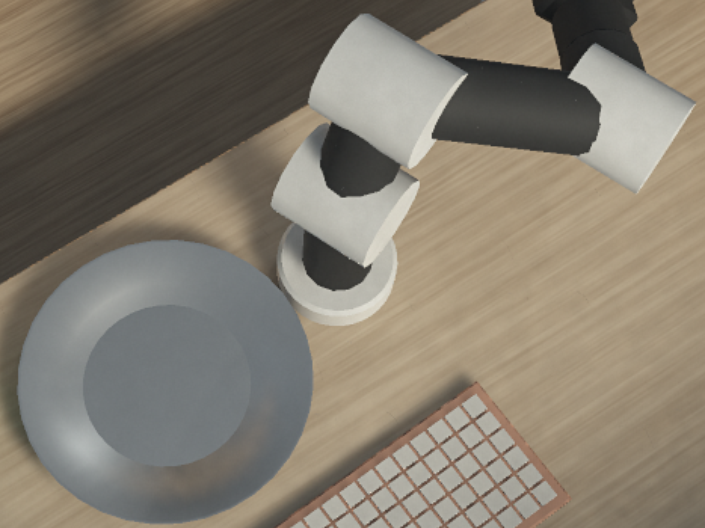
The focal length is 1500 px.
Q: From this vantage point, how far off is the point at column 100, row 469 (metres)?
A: 1.28 m.
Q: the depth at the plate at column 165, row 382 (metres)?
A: 1.32 m.
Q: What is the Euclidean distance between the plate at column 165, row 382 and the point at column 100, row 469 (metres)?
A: 0.10 m.
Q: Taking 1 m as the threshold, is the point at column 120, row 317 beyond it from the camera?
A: Yes.
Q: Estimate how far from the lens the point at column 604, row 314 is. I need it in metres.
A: 1.37 m.
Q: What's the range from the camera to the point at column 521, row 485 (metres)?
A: 1.29 m.
